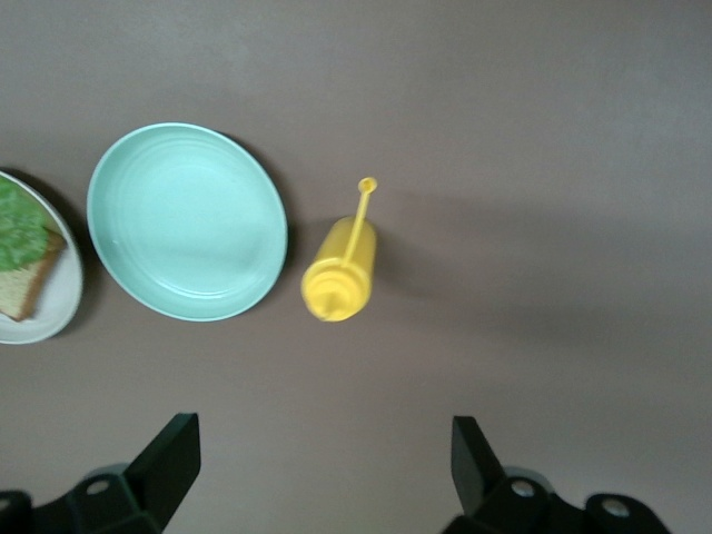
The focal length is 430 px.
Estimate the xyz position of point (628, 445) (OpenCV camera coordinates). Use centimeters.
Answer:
(31.4, 20.6, 49.7)

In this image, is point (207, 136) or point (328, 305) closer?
point (328, 305)

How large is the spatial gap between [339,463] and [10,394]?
0.423 m

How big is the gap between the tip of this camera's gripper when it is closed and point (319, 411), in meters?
0.366

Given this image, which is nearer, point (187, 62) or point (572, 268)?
point (187, 62)

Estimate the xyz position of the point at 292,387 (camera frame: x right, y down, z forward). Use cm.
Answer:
(-7.8, 13.9, 50.3)

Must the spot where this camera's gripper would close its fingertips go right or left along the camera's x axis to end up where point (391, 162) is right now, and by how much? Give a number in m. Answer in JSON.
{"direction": "right", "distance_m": 0.041}

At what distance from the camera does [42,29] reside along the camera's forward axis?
393mm

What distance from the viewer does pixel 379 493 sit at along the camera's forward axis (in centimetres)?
54.7

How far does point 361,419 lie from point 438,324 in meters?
0.155

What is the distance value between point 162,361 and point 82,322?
0.332 feet

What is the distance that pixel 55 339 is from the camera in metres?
0.506

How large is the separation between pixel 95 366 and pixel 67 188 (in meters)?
0.214

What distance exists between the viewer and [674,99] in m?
0.376

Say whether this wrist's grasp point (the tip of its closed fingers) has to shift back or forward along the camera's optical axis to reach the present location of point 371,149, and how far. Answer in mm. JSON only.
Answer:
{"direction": "forward", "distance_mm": 243}

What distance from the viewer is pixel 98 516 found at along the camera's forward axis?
3.73 inches

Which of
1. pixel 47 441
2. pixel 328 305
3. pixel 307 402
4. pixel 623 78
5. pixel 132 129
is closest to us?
pixel 328 305

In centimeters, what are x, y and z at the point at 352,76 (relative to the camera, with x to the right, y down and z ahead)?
(-0.6, -17.4, 38.8)

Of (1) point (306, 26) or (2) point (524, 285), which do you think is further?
(2) point (524, 285)

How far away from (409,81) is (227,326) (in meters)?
0.318

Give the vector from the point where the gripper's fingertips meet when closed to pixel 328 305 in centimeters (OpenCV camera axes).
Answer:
(-1.0, -3.5, 13.4)

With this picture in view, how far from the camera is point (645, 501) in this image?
521 mm

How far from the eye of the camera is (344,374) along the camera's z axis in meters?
0.492

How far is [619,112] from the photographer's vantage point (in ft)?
1.254

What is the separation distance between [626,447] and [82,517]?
57.1cm

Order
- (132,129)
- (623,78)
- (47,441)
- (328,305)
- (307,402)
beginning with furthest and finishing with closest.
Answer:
(47,441)
(307,402)
(132,129)
(623,78)
(328,305)

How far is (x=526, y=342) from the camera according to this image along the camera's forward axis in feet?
1.515
